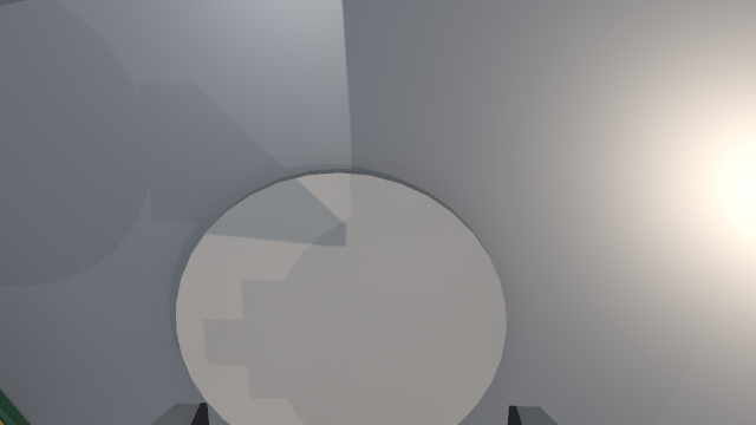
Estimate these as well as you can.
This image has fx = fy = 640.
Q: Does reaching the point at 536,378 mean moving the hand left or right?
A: The point at 536,378? right.
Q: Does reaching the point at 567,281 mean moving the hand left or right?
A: The point at 567,281? right.
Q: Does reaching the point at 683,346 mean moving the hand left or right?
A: The point at 683,346? right.
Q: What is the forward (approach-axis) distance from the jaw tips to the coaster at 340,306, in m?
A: Still 0.053 m.
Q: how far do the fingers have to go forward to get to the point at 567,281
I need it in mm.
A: 57 mm in the pointing direction.
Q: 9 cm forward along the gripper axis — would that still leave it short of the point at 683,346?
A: Nope
